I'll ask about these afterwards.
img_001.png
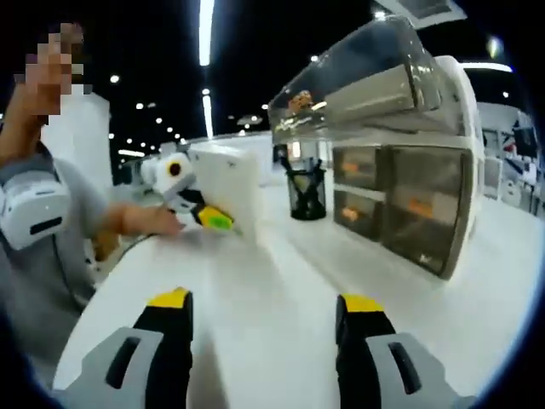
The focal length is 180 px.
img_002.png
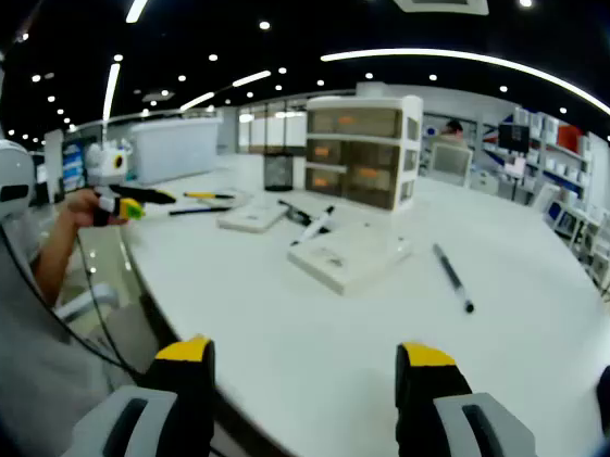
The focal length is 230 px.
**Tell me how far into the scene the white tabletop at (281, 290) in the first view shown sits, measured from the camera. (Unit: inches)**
About 6.8 in

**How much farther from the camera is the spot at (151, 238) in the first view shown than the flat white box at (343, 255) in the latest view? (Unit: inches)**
3.6 in

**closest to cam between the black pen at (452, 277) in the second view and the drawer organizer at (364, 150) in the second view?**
The black pen

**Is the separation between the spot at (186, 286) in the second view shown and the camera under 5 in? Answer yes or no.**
No

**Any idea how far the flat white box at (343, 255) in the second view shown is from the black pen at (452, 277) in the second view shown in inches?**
About 5.3 in

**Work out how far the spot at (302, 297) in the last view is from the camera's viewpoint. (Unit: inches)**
About 8.1 in

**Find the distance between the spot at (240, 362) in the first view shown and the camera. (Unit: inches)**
About 3.7 in

